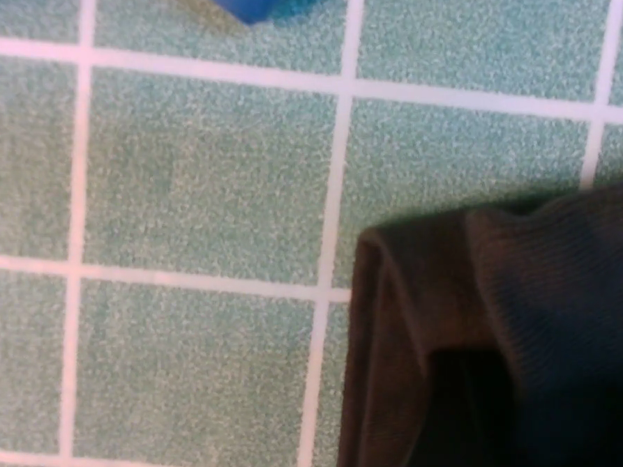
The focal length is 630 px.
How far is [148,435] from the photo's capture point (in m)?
0.128

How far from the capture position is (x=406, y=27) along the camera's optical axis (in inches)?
4.51

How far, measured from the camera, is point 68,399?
0.418 ft

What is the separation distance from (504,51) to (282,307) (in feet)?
0.209

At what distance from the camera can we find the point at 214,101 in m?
0.118

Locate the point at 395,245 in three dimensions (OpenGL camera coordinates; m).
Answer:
(0.015, -0.002, -0.115)

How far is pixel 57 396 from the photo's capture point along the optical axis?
0.419 ft

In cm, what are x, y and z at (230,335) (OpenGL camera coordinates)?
(-1.6, -2.0, -12.4)

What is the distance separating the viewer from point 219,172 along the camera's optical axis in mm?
120

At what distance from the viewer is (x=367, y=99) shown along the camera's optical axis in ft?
0.383

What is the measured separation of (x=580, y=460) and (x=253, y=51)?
0.307 feet

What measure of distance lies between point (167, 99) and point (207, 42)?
0.013 metres

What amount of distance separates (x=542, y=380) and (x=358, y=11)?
2.88 inches

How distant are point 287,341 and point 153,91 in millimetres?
53

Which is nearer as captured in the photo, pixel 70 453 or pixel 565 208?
pixel 565 208

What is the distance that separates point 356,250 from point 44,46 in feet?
0.222

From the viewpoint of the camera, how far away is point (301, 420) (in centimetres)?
12.7

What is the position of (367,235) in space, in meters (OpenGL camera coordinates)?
(0.011, 0.000, -0.119)

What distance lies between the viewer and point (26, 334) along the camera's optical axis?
12.6 centimetres
